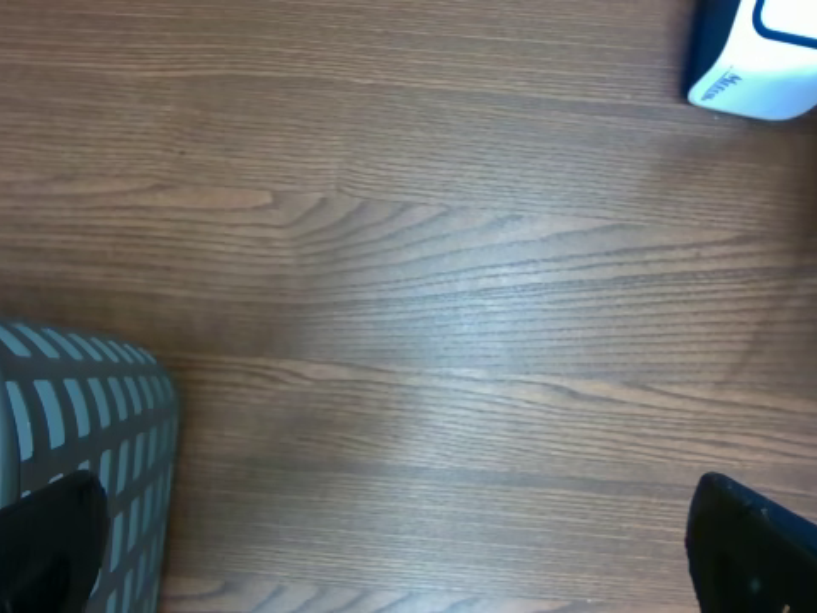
Where does the white scanner lie vertically with respect to the gripper's line of approach, according to the wrist camera? up by 67 millimeters
how far left-right is the white scanner relative to the hand right by 255 millimeters
What's the forward offset of the white scanner from the fingertips along the tool axis? about 333 millimeters
